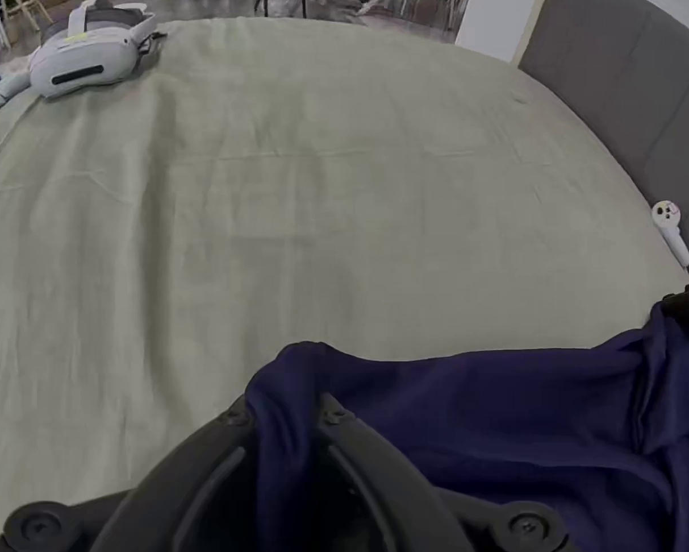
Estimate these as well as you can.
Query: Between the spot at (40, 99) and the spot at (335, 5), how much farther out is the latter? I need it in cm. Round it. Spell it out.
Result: Two hundred thirty-seven centimetres.
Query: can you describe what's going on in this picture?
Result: a black gripper is pinching a piece of dark navy fabric over a wide surface covered in a pale greenish sheet. a white vr headset sits near the far left corner, and a white controller-like object is over on the right. a dark grey padded panel runs along the right side.
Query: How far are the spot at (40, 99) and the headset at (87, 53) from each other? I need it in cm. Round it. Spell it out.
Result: Eleven centimetres.
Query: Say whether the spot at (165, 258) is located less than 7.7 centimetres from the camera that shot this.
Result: No.
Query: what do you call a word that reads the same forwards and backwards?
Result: a palindrome
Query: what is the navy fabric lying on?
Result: a pale greenish sheet
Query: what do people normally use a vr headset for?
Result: it's worn over the eyes to see and interact with virtual worlds.
